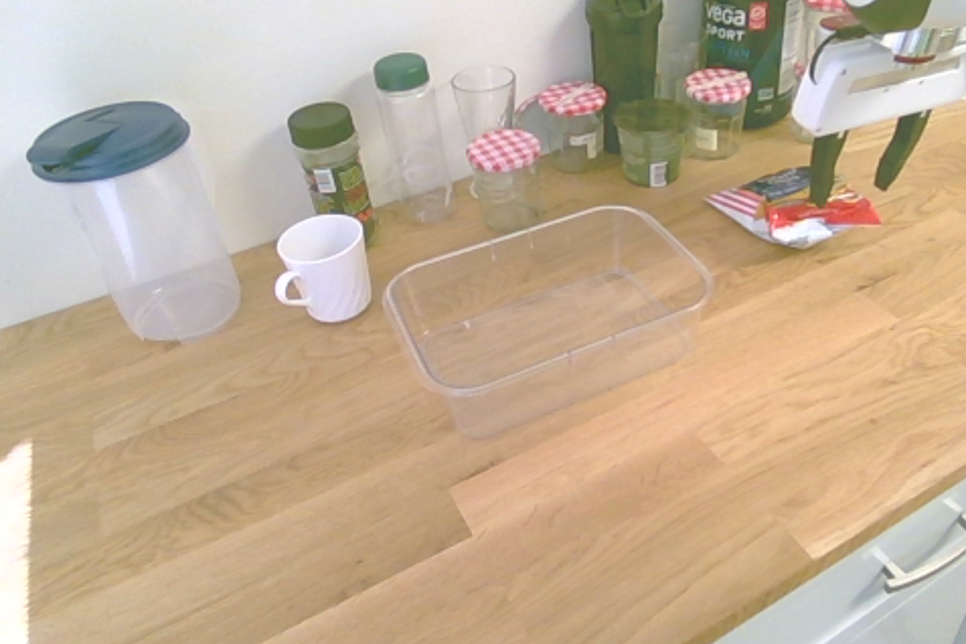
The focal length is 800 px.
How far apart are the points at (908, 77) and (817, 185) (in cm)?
12.8
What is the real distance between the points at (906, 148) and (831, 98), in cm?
15.5
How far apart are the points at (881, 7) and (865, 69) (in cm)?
14.9
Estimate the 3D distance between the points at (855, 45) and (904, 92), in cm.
8.1
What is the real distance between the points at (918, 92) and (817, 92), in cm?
12.1
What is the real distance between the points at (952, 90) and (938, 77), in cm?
3.1
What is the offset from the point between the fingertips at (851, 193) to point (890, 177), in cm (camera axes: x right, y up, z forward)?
4.0, 1.7, 0.1
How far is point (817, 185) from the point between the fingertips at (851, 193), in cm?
5.5
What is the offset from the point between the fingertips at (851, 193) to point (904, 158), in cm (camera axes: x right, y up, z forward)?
4.8, 3.4, -1.4
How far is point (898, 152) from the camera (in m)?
0.806
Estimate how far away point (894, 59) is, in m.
0.700
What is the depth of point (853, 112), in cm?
72.0
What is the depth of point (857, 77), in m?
0.699
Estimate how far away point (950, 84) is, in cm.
75.8
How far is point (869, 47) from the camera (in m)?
0.694
